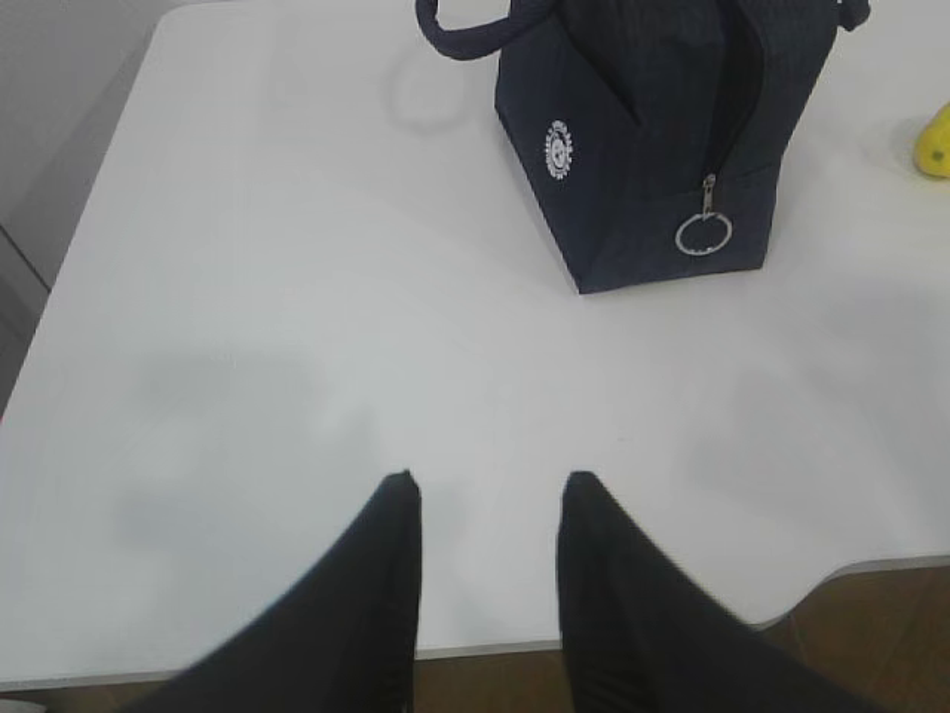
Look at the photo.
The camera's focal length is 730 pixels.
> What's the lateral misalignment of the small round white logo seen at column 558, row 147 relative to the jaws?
4.5 centimeters to the right
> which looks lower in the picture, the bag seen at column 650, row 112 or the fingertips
the fingertips
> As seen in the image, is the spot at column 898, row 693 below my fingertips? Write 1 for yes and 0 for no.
1
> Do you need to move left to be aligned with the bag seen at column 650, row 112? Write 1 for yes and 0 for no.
0
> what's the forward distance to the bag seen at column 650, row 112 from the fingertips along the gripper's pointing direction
26.7 centimeters
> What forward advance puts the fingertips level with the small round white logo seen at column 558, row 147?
34.9 centimeters
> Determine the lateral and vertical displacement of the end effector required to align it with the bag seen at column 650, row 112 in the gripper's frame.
8.0 centimeters to the right; 4.8 centimeters up
